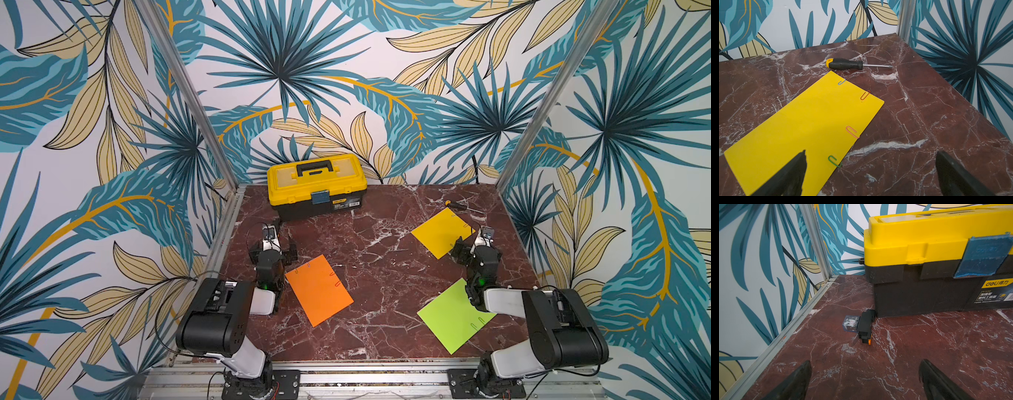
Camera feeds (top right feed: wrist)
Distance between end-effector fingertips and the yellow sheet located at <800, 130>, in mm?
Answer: Something like 171 mm.
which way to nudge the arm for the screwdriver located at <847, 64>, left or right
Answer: Should be left.
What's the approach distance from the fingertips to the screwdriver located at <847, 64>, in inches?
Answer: Approx. 9.3 in.
